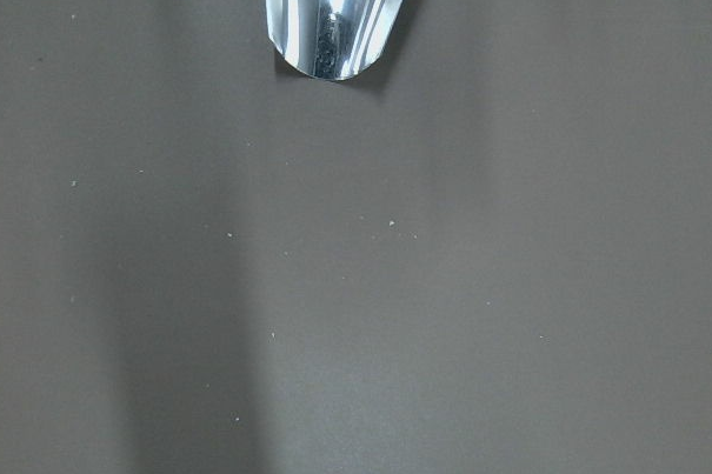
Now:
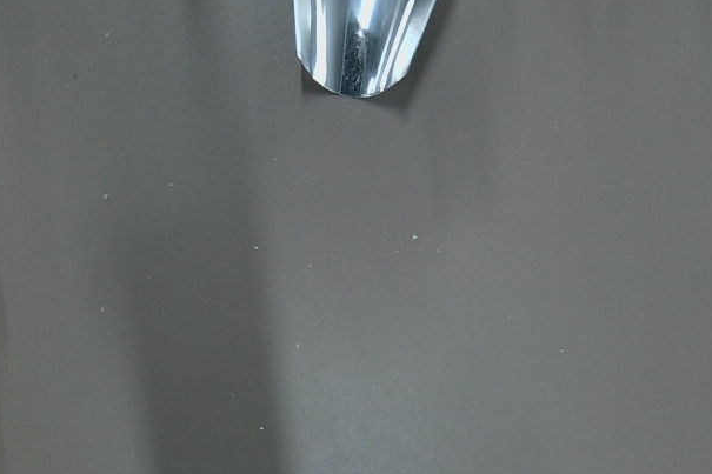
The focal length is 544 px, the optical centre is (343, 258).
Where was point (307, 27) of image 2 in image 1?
[279, 8]
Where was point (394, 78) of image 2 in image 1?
[369, 60]
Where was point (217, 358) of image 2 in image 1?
[191, 348]
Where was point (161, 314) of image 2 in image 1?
[134, 304]
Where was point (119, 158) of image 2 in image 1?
[87, 144]
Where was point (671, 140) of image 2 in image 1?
[650, 123]
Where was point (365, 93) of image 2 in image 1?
[339, 76]
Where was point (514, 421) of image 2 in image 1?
[494, 408]
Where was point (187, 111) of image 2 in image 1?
[157, 95]
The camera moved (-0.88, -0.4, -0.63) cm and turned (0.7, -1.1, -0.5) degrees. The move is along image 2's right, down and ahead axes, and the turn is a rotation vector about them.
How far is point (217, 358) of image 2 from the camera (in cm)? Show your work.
Same point in image 1: (191, 348)
Lens distortion: small
With the camera's turn undone = (191, 348) rotated by (-0.7, 1.1, 0.5) degrees = (201, 353)
Parallax in x = 201 - 217 = -16 px
Pixels from centre = 201 - 343 = -142 px
Depth = (focal length * move right - pixels from centre * move ahead) / parallax = (544 * (-0.88) - (-142) * (-0.63)) / (-16) = (-478.72 - 89.46) / (-16) = -568.18 / (-16) = 35.5 cm
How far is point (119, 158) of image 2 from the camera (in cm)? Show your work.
Same point in image 1: (87, 144)
Lens distortion: small
With the camera's turn undone = (87, 144) rotated by (-0.7, 1.1, 0.5) degrees = (101, 150)
Parallax in x = 101 - 119 = -18 px
Pixels from centre = 101 - 343 = -242 px
Depth = (focal length * move right - pixels from centre * move ahead) / parallax = (544 * (-0.88) - (-242) * (-0.63)) / (-18) = (-478.72 - 152.46) / (-18) = -631.18 / (-18) = 35.1 cm
